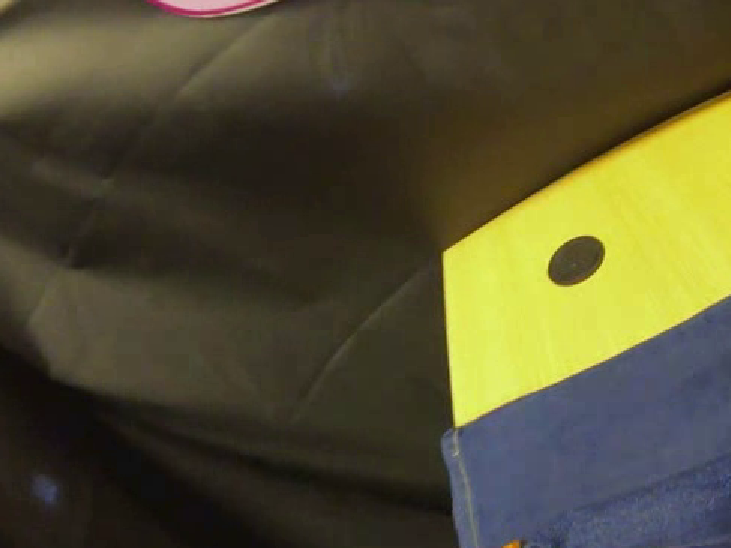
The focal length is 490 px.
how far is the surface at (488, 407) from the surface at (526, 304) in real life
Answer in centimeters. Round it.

17 centimeters

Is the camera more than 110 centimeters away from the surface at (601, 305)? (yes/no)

no

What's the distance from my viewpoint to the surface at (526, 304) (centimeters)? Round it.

64 centimeters

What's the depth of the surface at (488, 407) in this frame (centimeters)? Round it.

58 centimeters

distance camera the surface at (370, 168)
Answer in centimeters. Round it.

62 centimeters

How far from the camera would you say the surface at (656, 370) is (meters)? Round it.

0.41 meters

